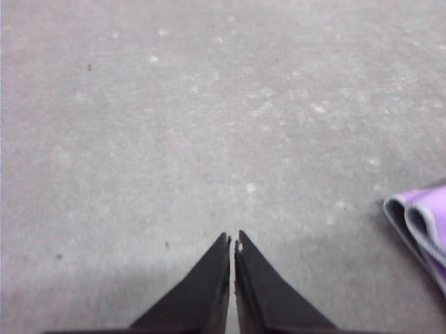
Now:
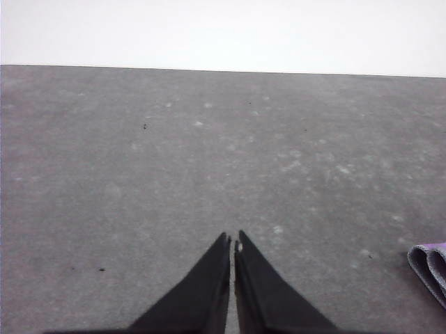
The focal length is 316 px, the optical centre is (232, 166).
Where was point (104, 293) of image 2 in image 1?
[65, 285]
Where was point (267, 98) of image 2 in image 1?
[232, 19]
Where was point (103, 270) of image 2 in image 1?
[61, 257]
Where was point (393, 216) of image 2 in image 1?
[369, 160]
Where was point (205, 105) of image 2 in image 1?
[159, 33]
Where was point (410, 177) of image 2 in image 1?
[387, 112]
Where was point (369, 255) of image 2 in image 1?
[345, 207]
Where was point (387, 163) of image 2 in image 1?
[364, 97]
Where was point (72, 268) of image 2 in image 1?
[26, 259]
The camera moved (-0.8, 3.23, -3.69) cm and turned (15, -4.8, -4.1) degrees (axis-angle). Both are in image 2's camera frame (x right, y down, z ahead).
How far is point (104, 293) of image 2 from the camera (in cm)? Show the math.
In image 1: (65, 285)
Lens distortion: small
Corrected for the turn = (65, 285) rotated by (-15, 4.8, 4.1) degrees = (65, 371)
Shift in y = 371 - 293 = 78 px
Pixels from centre = 371 - 166 = 205 px
Depth = (focal length × move down - pixels from centre × move ahead) / shift = (316 × 3.23 - 205 × (-3.69)) / 78 = (1020.68 - (-756.45)) / 78 = 1777.13 / 78 = 22.8 cm
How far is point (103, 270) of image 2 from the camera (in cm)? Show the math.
In image 1: (61, 257)
Lens distortion: small
Corrected for the turn = (61, 257) rotated by (-15, 4.8, 4.1) degrees = (68, 336)
Shift in y = 336 - 270 = 66 px
Pixels from centre = 336 - 166 = 170 px
Depth = (focal length × move down - pixels from centre × move ahead) / shift = (316 × 3.23 - 170 × (-3.69)) / 66 = (1020.68 - (-627.3)) / 66 = 1647.98 / 66 = 25.0 cm
